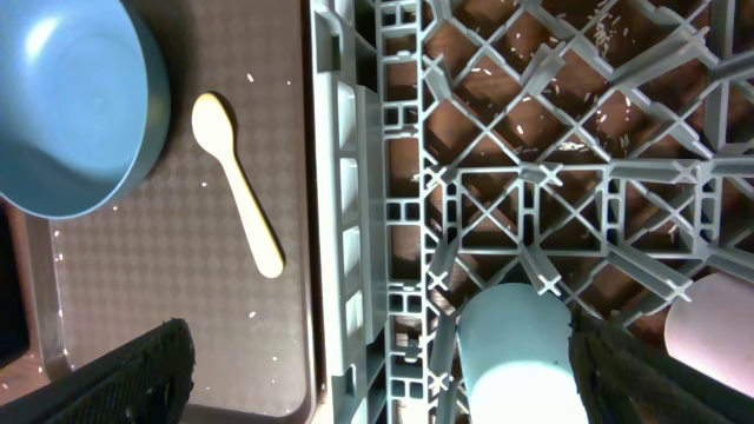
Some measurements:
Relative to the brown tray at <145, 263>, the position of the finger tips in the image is lower.
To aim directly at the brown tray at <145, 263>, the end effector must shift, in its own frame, down.
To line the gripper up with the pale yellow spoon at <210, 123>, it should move 0.135 m to the left and 0.007 m up.
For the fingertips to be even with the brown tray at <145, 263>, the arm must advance 0.225 m.
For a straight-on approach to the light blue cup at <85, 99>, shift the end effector 0.263 m to the left and 0.020 m up.
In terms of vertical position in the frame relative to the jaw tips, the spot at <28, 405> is further down.
